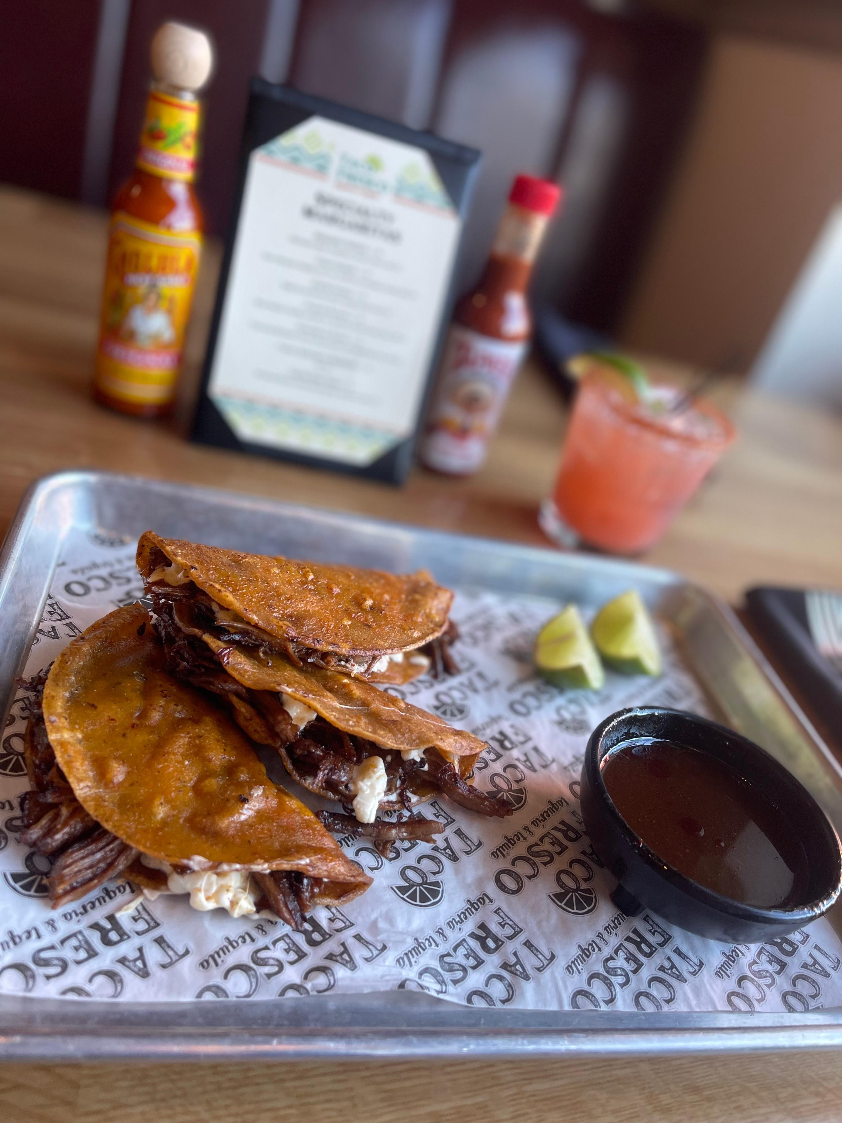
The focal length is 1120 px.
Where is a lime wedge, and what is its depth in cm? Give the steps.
Location: (628, 636)
Edges: (612, 601), (643, 674)
Span in pixels = sqrt((643 - 612)**2 + (674 - 601)**2) = 79 px
True span ~ 4.0 cm
Depth = focal length * true span / span in pixels = 1120 * 4.0 / 79 = 56.7 cm
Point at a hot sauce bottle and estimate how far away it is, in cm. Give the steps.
Location: (154, 238)
Edges: (134, 413), (184, 26)
Span in pixels = sqrt((184 - 134)**2 + (413 - 26)**2) = 390 px
True span ~ 19.4 cm
Depth = focal length * true span / span in pixels = 1120 * 19.4 / 390 = 55.7 cm
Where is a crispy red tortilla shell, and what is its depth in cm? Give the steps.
Location: (174, 761)
Edges: (55, 660), (347, 898)
Span in pixels = sqrt((347 - 55)**2 + (898 - 660)**2) = 377 px
True span ~ 13.8 cm
Depth = focal length * true span / span in pixels = 1120 * 13.8 / 377 = 41.0 cm
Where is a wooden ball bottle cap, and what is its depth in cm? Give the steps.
Location: (181, 56)
Edges: (163, 24), (199, 88)
Span in pixels = sqrt((199 - 163)**2 + (88 - 24)**2) = 73 px
True span ~ 3.3 cm
Depth = focal length * true span / span in pixels = 1120 * 3.3 / 73 = 50.6 cm
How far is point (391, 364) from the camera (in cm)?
60.7
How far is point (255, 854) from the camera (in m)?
0.389
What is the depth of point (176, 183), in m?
0.546
